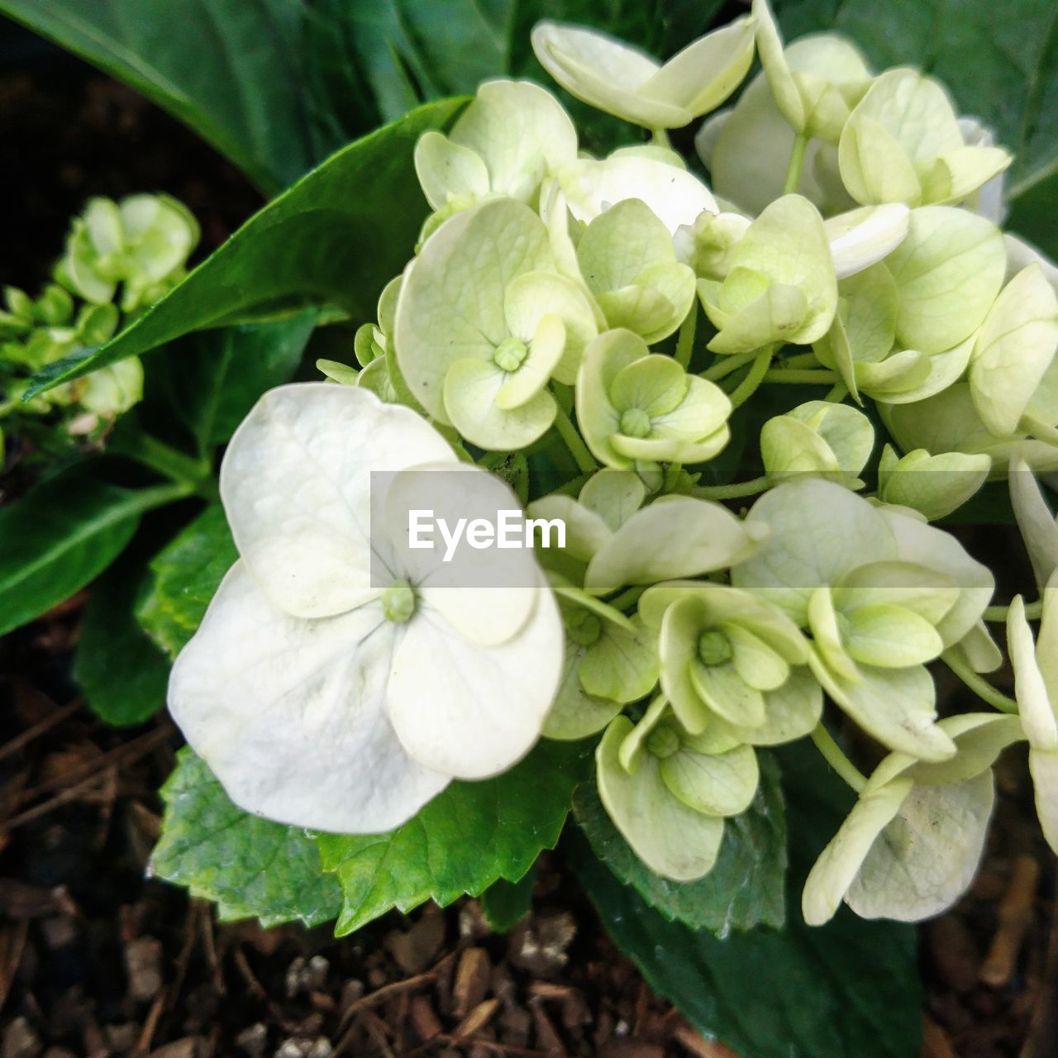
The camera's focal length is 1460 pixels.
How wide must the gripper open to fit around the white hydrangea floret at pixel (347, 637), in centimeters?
4.8 centimeters
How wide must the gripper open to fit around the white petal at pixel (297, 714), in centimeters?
3.0 centimeters
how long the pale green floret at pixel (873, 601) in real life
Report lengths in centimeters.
Around 3.2 centimeters, longest side.
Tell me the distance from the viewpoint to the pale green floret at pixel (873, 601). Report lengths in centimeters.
It's roughly 15.1 centimeters from the lens.
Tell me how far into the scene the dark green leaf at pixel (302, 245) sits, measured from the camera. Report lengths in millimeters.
I'd say 207 millimeters.
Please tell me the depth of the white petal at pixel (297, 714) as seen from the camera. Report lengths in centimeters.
Maybe 15.5 centimeters.
